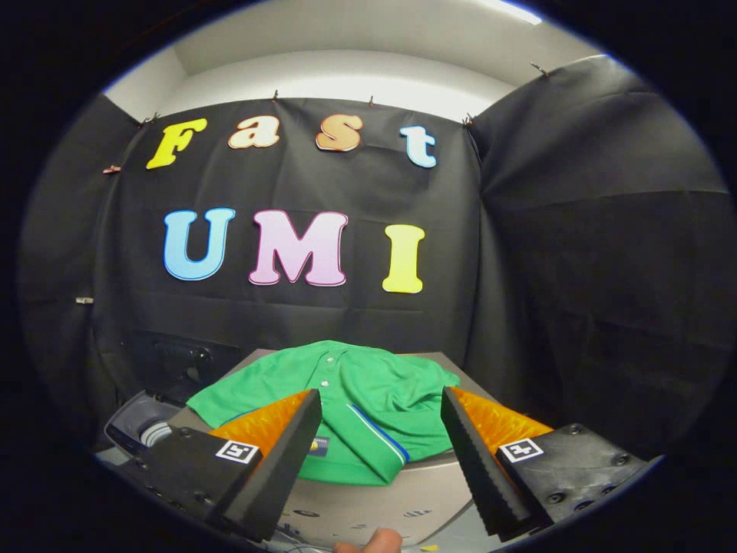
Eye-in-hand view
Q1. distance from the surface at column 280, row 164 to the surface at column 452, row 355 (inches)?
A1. 46.5

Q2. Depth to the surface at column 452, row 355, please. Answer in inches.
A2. 39.8

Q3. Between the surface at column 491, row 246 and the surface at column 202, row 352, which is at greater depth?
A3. surface at column 491, row 246

